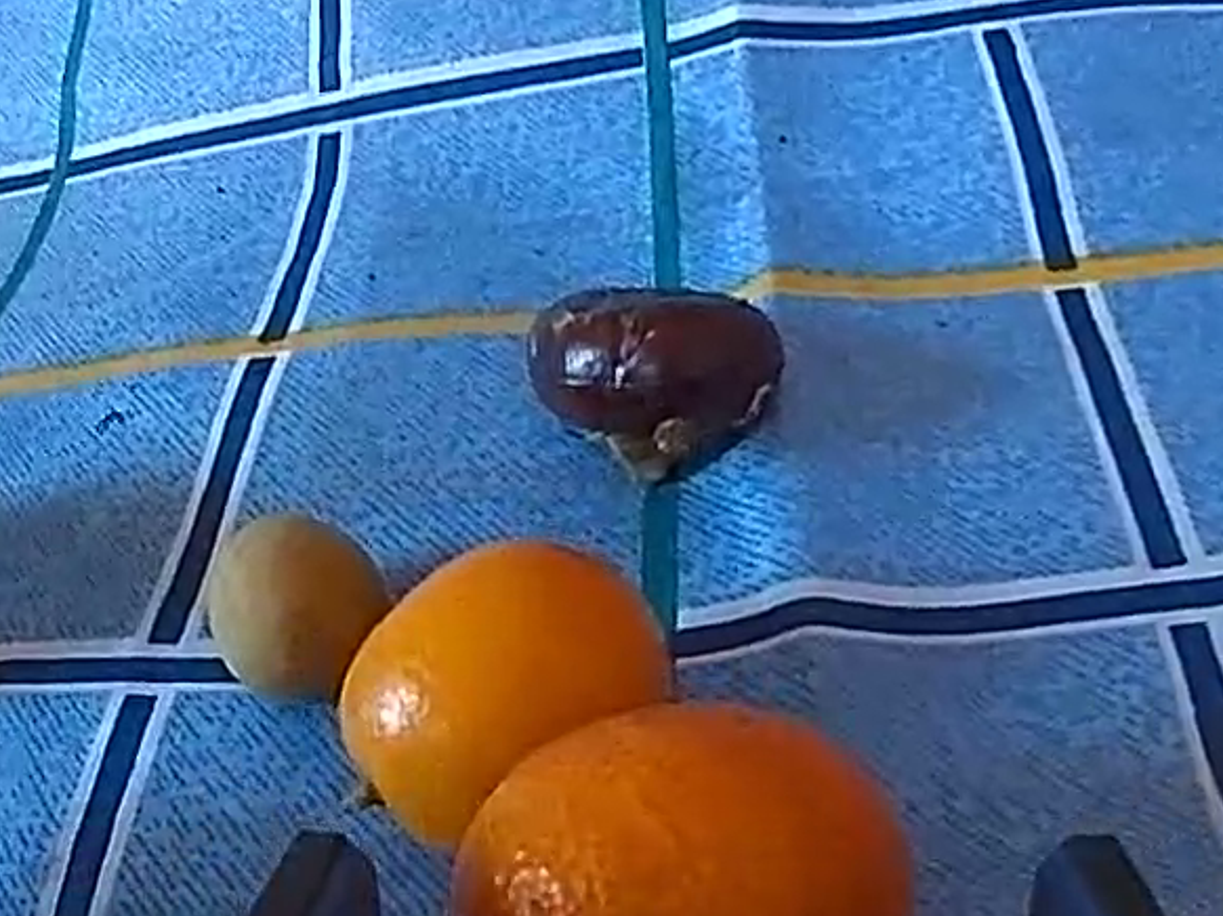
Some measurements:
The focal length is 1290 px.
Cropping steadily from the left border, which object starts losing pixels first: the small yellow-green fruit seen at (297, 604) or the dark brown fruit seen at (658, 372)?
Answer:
the small yellow-green fruit
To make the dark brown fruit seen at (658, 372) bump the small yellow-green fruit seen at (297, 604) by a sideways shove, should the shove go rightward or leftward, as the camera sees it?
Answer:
leftward
